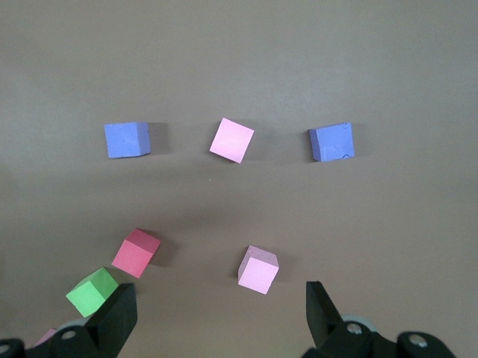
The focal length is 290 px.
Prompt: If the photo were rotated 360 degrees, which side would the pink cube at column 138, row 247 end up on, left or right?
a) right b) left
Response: b) left

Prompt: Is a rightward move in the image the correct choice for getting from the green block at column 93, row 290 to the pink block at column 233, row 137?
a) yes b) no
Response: a) yes

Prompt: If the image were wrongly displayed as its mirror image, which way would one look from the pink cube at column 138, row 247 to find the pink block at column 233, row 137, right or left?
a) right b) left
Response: b) left

